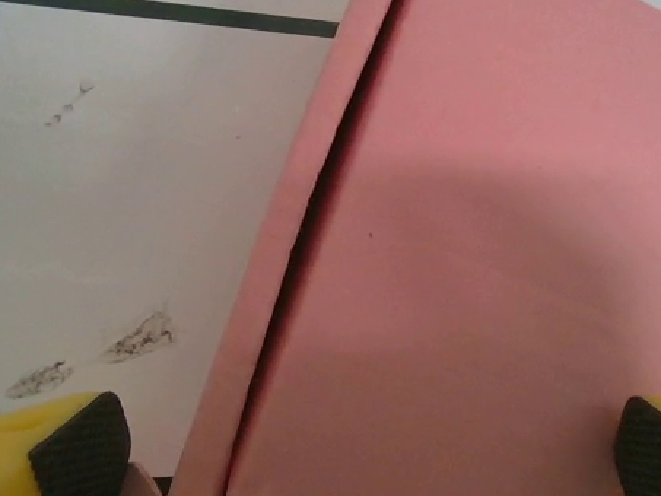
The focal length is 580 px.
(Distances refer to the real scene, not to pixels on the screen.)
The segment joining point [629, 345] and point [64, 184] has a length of 11 centimetres.
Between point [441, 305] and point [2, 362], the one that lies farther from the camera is point [2, 362].
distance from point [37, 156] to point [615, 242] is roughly 11 centimetres
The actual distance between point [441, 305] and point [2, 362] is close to 9 centimetres.
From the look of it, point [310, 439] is 8 centimetres from the camera.
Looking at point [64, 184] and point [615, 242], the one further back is point [64, 184].
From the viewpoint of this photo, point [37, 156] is 12 centimetres away.
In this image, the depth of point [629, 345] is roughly 9 centimetres.
